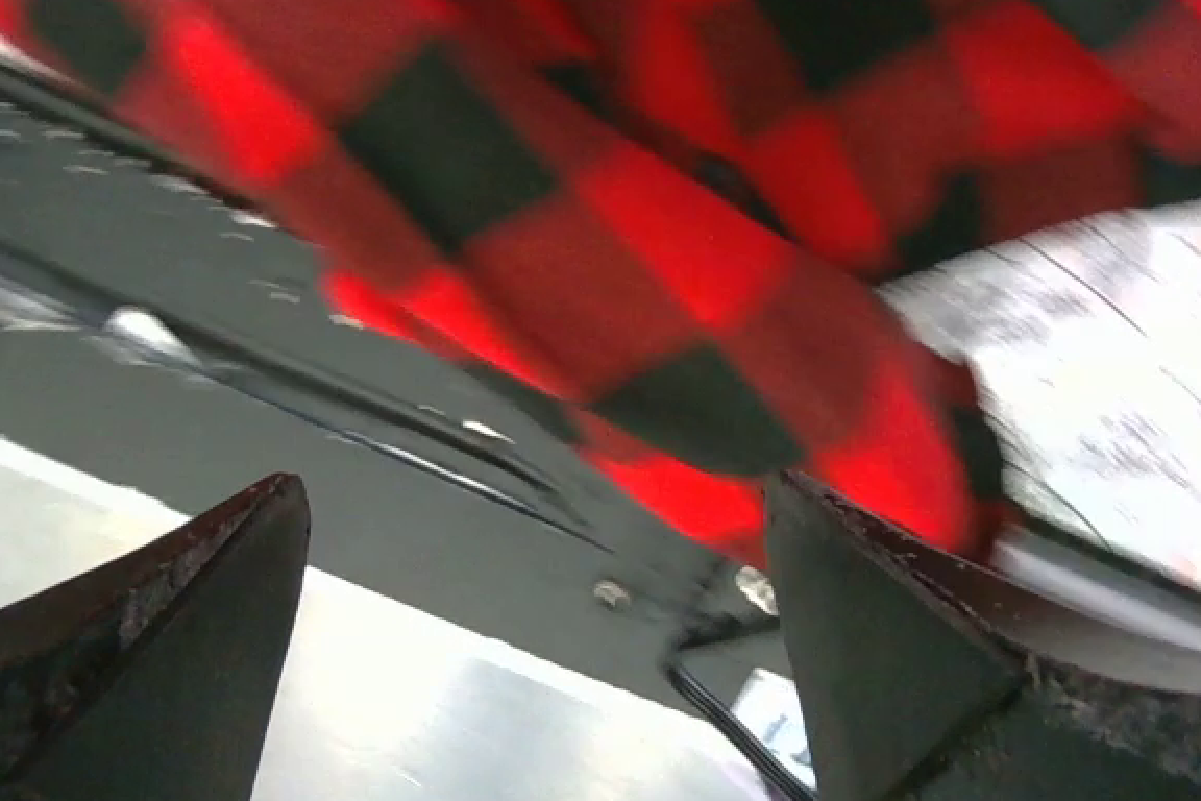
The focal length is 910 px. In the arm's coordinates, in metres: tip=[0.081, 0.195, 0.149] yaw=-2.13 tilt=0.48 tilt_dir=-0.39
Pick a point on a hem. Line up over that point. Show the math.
Hem: at (647, 265)
Going straight down, the gripper lands at: (558, 366)
Gap right in the image ≈ 0.018 m
Gap up in the image ≈ 0.023 m
Image right, in the arm's axes = (cos(yaw), sin(yaw)) = (cos(-2.13), sin(-2.13)) = (-0.531, -0.848)
Image up, in the arm's axes = (-sin(yaw), cos(yaw)) = (0.848, -0.531)
Move = gap right × image right + gap up × image up = 0.018 × (-0.531, -0.848) + 0.023 × (0.848, -0.531) = (0.010, -0.027) m
Goal = tip + move = (0.081, 0.195) + (0.010, -0.027) = (0.091, 0.168) m
Distance to move = √(0.010² + (-0.027)²) = 0.029 m
Lined up already (within 0.02 m)? 0.029 ≥ 0.02, so no
